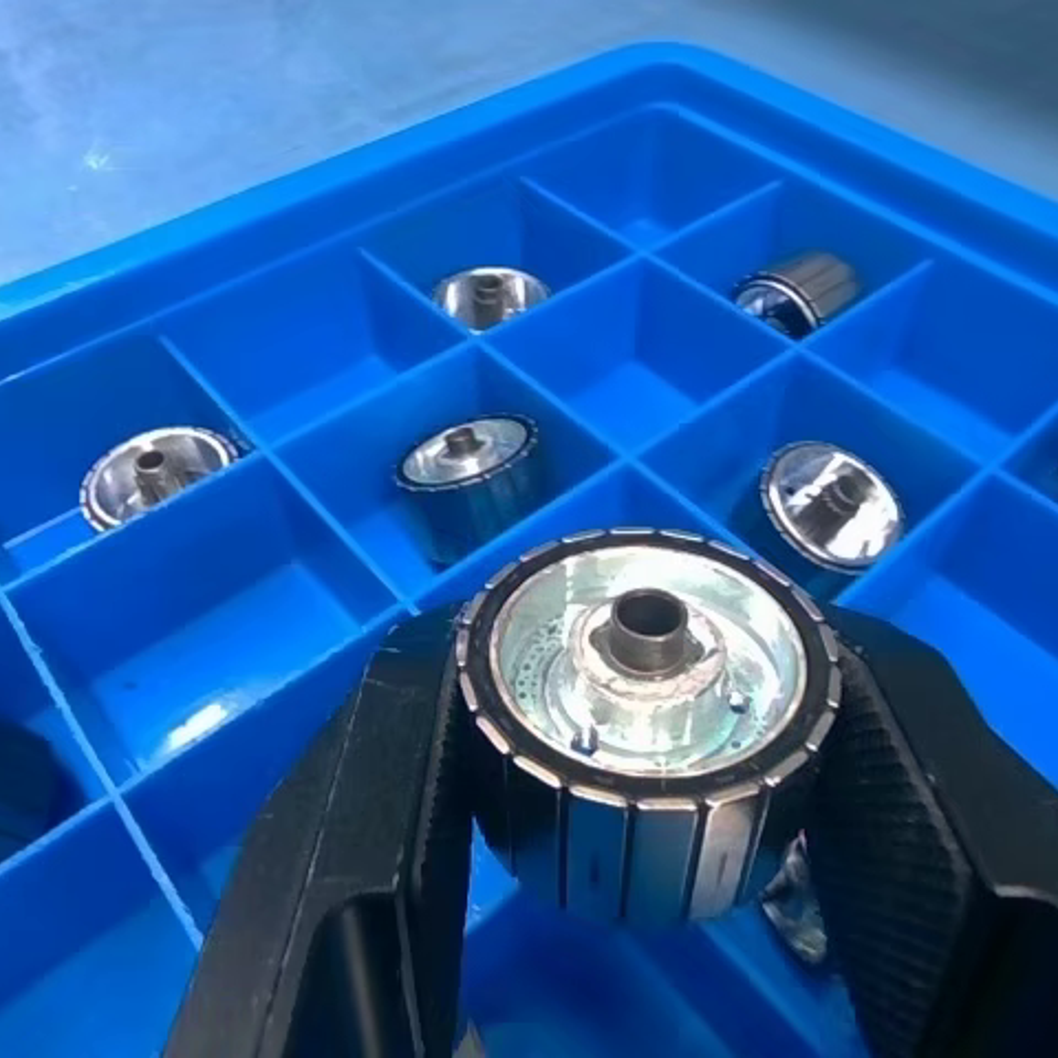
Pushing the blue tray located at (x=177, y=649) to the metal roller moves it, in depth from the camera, closer
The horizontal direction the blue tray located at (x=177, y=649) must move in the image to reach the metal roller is right.
